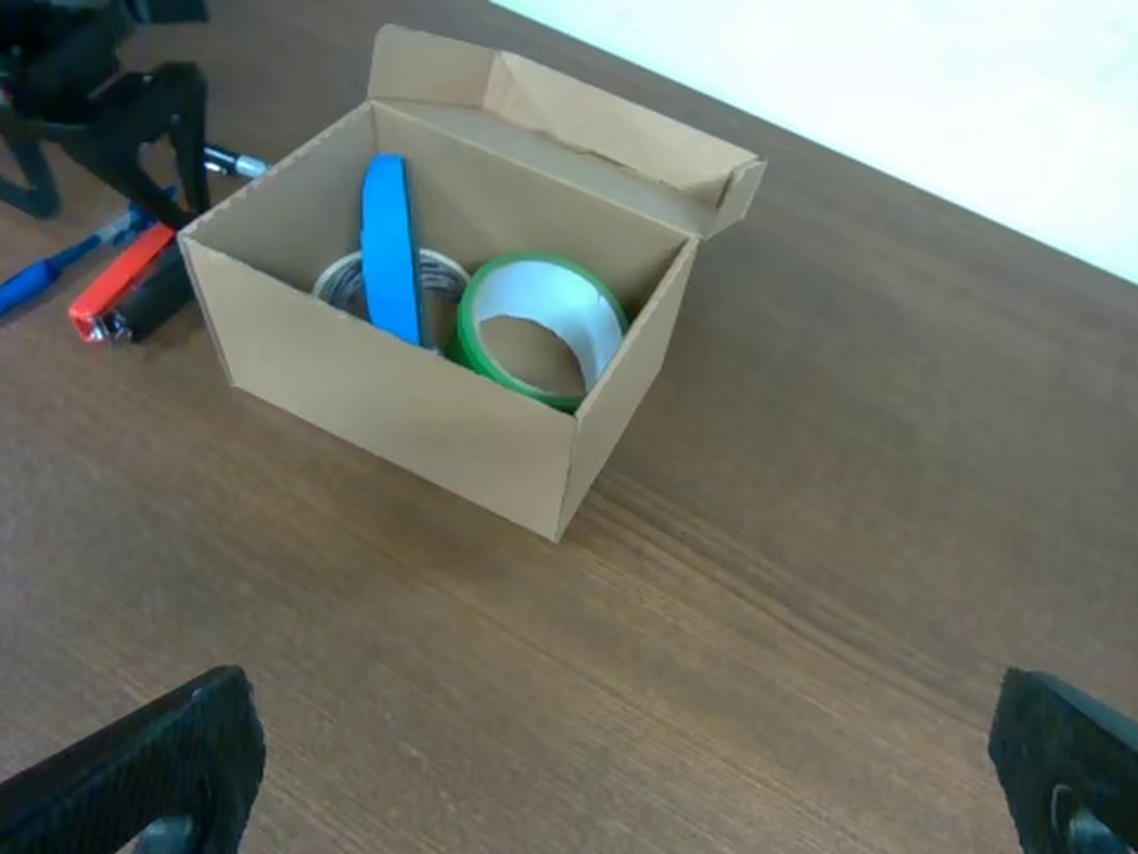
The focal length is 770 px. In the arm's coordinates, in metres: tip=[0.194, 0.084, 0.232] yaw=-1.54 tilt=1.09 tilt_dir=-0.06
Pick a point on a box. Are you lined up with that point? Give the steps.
Box: at (427, 416)
Going straight down, the gripper lands: below the image
Offset right in the image ≈ -0.061 m
Offset up in the image ≈ 0.180 m
Image right, in the arm's axes = (cos(yaw), sin(yaw)) = (cos(-1.54), sin(-1.54)) = (0.031, -1.000)
Image up, in the arm's axes = (-sin(yaw), cos(yaw)) = (1.000, 0.031)
Move = offset right * image right + offset up * image up = -0.061 * (0.031, -1.000) + 0.180 * (1.000, 0.031) = (0.178, 0.067) m
New position = tip + move = (0.194, 0.084) + (0.178, 0.067) = (0.372, 0.151) m
Distance to move = sqrt(0.178^2 + 0.067^2) = 0.190 m
Lined up (within 0.02 m)? 0.190 >= 0.02, so no
